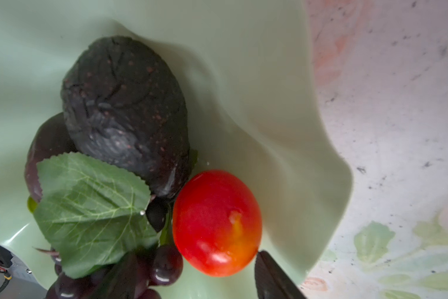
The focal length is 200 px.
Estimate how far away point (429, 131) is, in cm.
11.5
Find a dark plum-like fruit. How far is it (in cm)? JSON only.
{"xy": [47, 146], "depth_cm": 10.5}
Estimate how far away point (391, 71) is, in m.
0.103
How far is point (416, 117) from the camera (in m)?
0.112
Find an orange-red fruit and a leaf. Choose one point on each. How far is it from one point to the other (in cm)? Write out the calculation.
Orange-red fruit: pixel (217, 222), depth ≈ 8.6 cm
Leaf: pixel (93, 207), depth ≈ 10.6 cm
Difference in the image plane ≈ 6.4 cm
Depth difference = 10.6 - 8.6 = 2.0 cm
Distance = √(difference in the image plane² + depth difference²) = √(6.4² + 2.0²) = 6.7 cm
